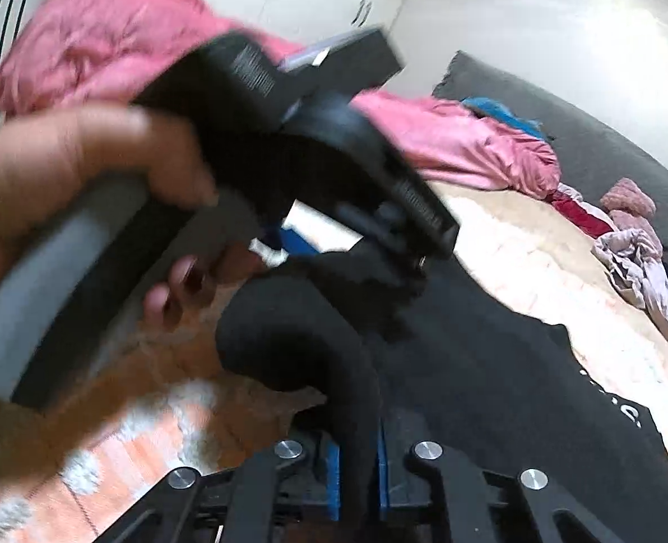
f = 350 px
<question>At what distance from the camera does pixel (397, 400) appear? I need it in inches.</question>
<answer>5.3 in.</answer>
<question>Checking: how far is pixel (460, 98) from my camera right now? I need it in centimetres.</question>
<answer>190.0 cm.</answer>
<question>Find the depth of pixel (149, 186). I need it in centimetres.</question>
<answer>9.9 cm.</answer>
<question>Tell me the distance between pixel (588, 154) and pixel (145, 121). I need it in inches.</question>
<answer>82.1 in.</answer>
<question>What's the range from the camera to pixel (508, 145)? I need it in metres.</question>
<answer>1.072 m.</answer>
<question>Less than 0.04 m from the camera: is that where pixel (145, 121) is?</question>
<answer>No.</answer>
